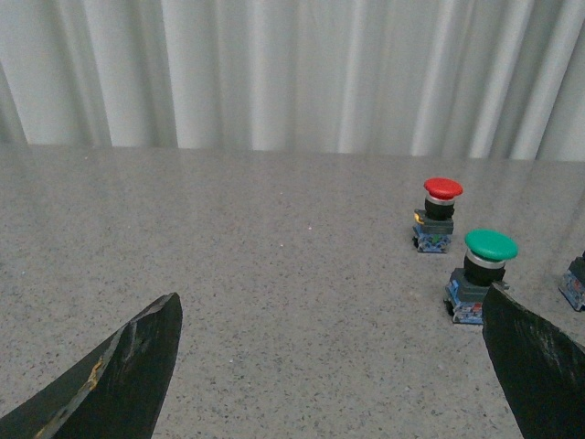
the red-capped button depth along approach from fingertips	262 millimetres.
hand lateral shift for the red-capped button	Right by 144 millimetres.
